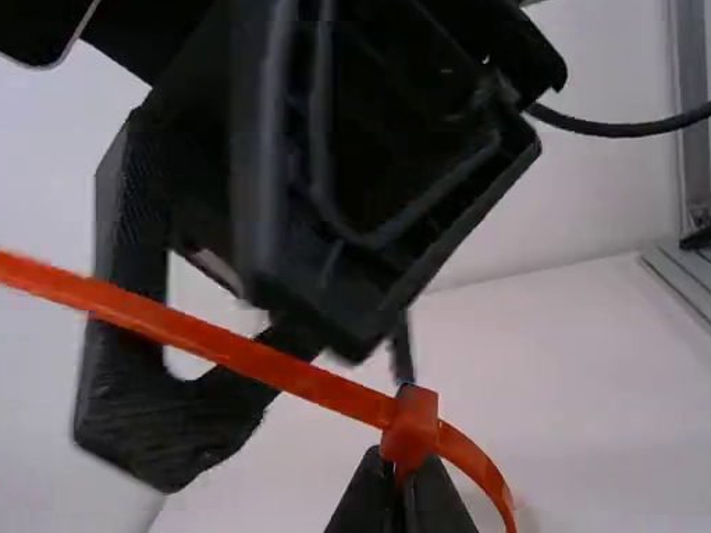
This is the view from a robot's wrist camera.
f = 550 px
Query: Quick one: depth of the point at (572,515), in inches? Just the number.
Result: 18.0
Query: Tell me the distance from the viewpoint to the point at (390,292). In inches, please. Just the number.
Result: 3.2
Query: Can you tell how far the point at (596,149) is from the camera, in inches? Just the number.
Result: 33.5
